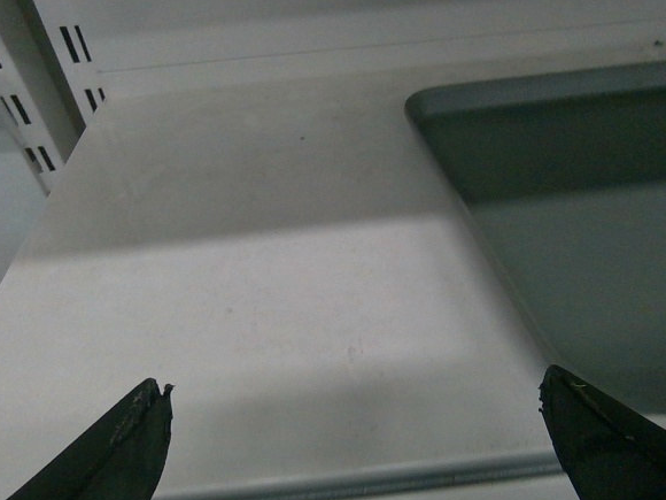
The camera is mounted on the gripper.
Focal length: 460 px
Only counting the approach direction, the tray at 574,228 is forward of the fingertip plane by 14.7 cm.
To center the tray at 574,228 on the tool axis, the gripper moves 13.4 cm to the right and 2.8 cm down.
